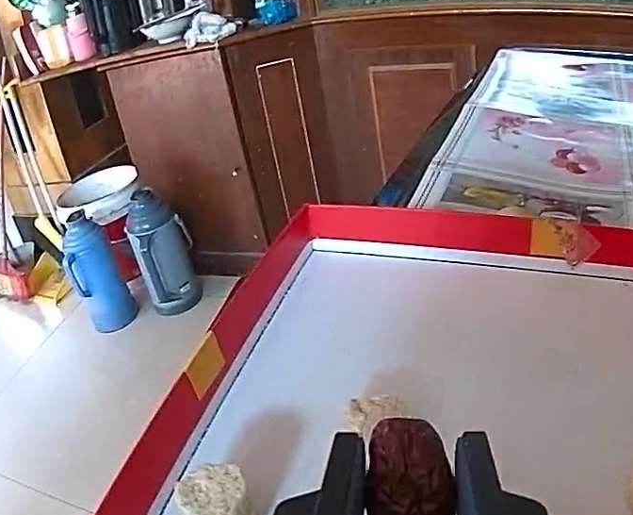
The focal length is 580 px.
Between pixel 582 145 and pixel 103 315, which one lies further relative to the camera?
pixel 103 315

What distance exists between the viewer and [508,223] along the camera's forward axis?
0.894ft

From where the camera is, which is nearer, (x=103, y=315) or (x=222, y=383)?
(x=222, y=383)

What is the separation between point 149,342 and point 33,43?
0.98 meters

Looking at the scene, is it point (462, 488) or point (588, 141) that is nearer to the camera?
point (462, 488)

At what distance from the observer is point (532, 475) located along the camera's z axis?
0.17 m

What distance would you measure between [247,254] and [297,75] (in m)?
0.51

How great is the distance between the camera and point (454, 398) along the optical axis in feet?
0.69

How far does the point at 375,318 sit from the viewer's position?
25.9 cm

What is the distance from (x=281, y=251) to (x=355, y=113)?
123.0cm

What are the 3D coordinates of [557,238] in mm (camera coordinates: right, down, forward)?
(115, -11, 262)

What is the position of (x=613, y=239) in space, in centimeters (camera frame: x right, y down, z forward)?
(14.3, -1.1, 25.5)

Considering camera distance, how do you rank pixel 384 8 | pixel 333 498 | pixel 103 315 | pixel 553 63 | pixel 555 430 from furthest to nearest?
pixel 103 315, pixel 384 8, pixel 553 63, pixel 555 430, pixel 333 498

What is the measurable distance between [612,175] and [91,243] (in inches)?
53.91

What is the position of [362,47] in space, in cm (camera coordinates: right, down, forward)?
(9.8, -50.9, 134.1)

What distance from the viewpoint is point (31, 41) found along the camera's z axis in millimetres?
1550

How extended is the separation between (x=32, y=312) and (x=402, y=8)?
1465 millimetres

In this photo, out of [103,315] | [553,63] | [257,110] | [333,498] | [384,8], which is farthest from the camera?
[103,315]

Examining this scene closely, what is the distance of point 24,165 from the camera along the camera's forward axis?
1774 millimetres

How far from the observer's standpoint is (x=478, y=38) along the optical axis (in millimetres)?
1220

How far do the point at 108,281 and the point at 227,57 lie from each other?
671mm

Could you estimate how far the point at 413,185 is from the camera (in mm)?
391

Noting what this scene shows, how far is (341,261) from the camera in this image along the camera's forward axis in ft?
0.97
